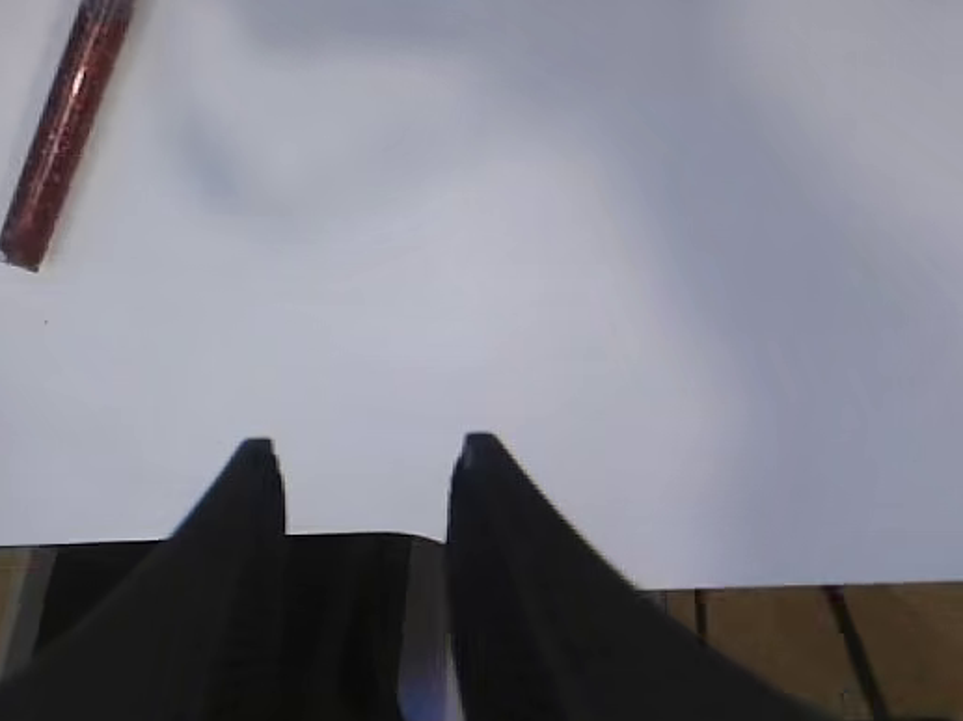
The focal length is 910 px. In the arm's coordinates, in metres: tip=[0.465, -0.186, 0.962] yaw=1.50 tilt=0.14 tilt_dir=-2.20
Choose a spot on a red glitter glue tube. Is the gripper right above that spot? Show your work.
Red glitter glue tube: pixel (103, 15)
Where the gripper would land: (414, 167)
Error right in the picture ≈ -0.089 m
Error up in the picture ≈ 0.043 m
Picture right, in the arm's axes = (cos(yaw), sin(yaw)) = (cos(1.50), sin(1.50)) = (0.071, 0.997)
Picture up, in the arm's axes = (-sin(yaw), cos(yaw)) = (-0.997, 0.071)
Move = error right × picture right + error up × picture up = -0.089 × (0.071, 0.997) + 0.043 × (-0.997, 0.071) = (-0.049, -0.086) m
New position = tip + move = (0.465, -0.186) + (-0.049, -0.086) = (0.416, -0.272) m
Length of the move = √((-0.049)² + (-0.086)²) = 0.099 m
Lined up (within 0.02 m)? 0.099 ≥ 0.02, so no
